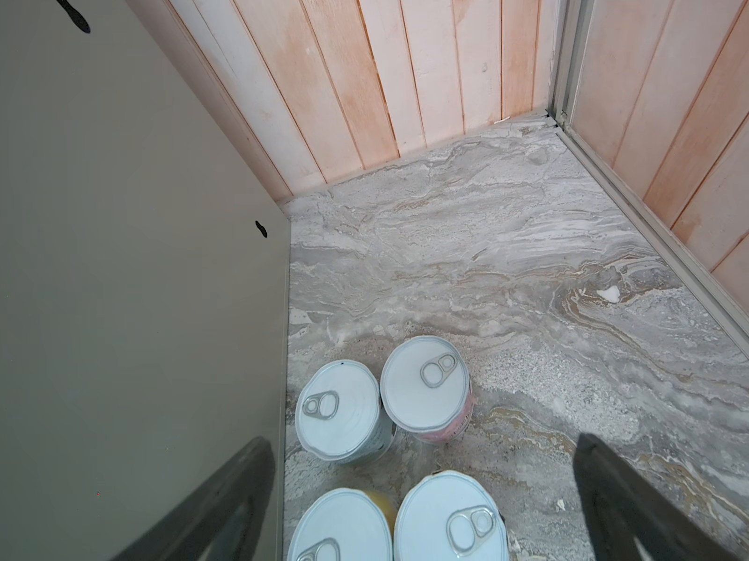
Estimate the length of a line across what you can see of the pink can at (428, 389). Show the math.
True size: about 7.3 cm
Endpoints: (383, 401), (469, 379)
Apparent size = sqrt((469 - 383)^2 + (401 - 379)^2) = 89 px
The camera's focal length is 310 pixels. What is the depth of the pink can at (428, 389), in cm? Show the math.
Distance from the camera = focal length * true size / apparent size = 310 * 7.3 / 89 = 25.4 cm
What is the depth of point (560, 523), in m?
0.244
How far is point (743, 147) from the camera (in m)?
0.303
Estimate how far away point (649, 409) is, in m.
0.271
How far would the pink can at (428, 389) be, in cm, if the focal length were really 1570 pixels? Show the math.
Distance from the camera = focal length * true size / apparent size = 1570 * 7.3 / 89 = 128.8 cm
